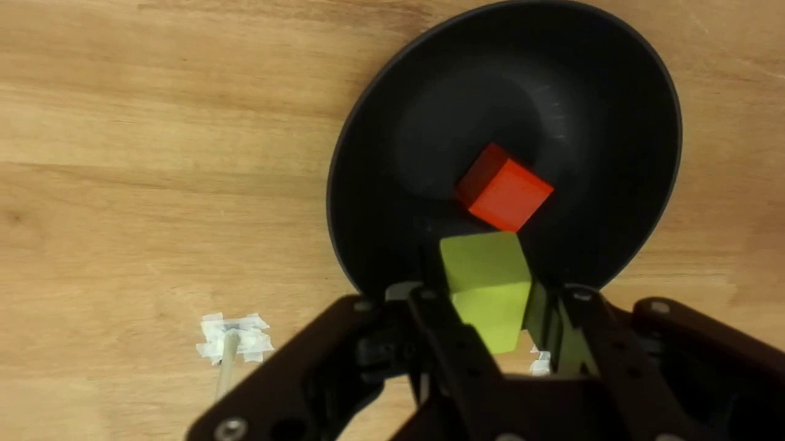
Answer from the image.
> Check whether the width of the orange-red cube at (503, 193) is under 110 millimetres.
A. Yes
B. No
A
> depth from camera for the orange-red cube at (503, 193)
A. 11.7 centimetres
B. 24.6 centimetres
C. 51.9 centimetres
B
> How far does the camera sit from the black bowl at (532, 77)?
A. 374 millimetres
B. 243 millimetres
B
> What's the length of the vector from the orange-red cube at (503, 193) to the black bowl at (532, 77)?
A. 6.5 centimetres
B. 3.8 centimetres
A
